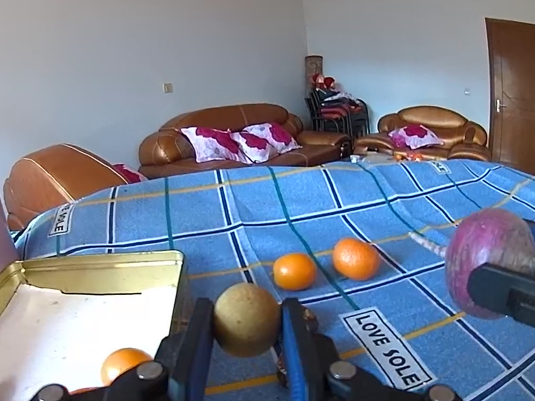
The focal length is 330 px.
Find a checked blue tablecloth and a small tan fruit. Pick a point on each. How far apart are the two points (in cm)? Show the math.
Checked blue tablecloth: at (256, 208), depth ≈ 43.6 cm
Small tan fruit: at (246, 327), depth ≈ 10.5 cm
Difference across the image ≈ 5.8 cm
Depth difference = 43.6 - 10.5 = 33.1 cm
Distance = √(difference across the image² + depth difference²) = √(5.8² + 33.1²) = 33.6 cm
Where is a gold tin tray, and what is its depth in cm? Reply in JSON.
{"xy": [95, 272], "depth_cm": 28.7}
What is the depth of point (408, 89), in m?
3.589
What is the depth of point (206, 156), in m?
2.423
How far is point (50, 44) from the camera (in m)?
1.843
